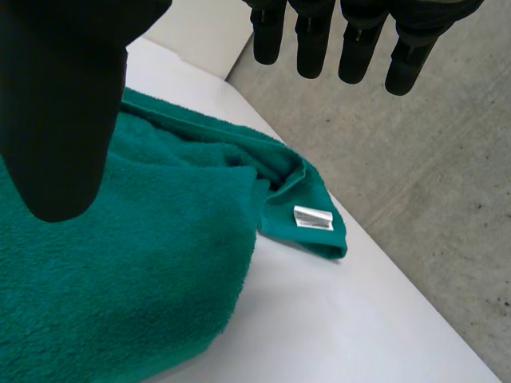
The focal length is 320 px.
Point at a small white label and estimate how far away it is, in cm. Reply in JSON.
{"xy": [313, 218], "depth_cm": 36.2}
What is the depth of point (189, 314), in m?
0.194
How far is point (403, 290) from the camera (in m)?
0.455
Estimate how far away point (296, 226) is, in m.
0.352
